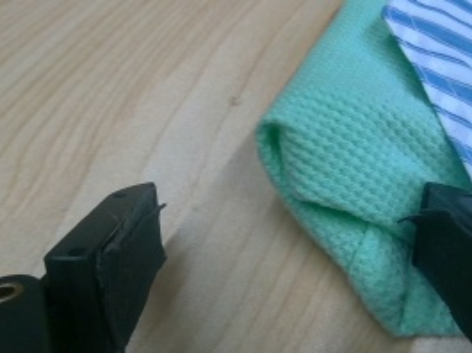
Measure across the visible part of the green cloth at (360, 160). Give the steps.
Physical size ~ 8.1 cm
Edges: (310, 53), (443, 335)
Size in pixels = sqrt((443 - 310)**2 + (335 - 53)**2) = 312 px
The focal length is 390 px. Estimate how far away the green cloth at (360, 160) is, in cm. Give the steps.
Depth = focal length * physical size / size in pixels = 390 * 8.1 / 312 = 10.1 cm
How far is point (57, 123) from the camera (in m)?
0.123
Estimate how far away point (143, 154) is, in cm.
11.9
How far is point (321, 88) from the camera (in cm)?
9.4
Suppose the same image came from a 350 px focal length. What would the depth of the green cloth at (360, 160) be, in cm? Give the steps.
Depth = focal length * physical size / size in pixels = 350 * 8.1 / 312 = 9.1 cm
